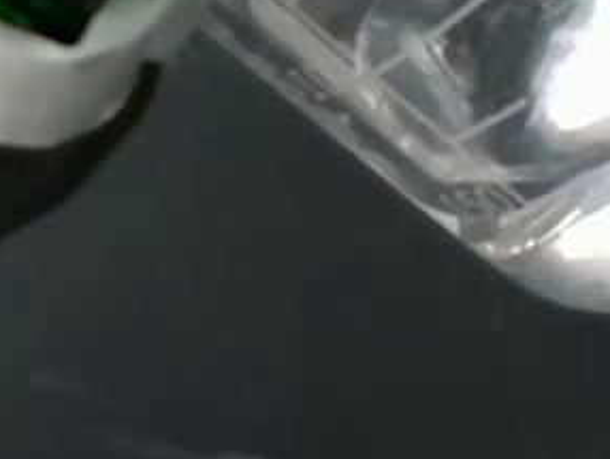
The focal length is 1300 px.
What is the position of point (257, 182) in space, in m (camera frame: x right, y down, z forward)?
(-0.016, -0.016, 0.430)

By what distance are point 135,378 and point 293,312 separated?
0.053 meters

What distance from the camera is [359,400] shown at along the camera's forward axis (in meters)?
0.333

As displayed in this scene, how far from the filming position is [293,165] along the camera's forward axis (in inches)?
16.82

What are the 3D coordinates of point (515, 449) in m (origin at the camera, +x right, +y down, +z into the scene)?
(0.047, 0.049, 0.300)

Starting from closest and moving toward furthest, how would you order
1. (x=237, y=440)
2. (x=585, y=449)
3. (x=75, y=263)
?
(x=585, y=449), (x=237, y=440), (x=75, y=263)

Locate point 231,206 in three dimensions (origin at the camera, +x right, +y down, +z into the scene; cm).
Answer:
(-2.4, -0.8, 42.8)

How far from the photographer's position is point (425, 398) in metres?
0.323

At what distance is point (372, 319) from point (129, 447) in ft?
0.255

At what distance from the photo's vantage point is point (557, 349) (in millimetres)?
316

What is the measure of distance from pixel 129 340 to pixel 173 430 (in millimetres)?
49

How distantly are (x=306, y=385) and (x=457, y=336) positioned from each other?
1.68 inches

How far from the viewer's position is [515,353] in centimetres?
32.0

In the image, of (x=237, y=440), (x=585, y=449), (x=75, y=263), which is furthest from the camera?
(x=75, y=263)

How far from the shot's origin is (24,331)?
0.433 meters

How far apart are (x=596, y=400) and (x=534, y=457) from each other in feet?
0.063

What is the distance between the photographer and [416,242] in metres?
0.368

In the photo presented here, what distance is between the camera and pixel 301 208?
16.05 inches

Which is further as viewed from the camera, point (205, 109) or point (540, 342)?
point (205, 109)

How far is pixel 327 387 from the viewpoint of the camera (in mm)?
343

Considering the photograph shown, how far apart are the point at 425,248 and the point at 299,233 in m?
0.049

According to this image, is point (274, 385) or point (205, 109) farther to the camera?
point (205, 109)

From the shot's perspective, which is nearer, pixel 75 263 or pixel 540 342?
pixel 540 342
